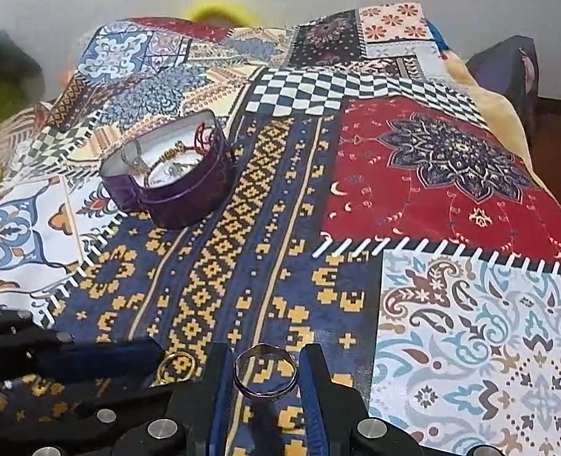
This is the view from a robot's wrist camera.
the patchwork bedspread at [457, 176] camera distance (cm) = 22.2
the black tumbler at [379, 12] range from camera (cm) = no black tumbler in this image
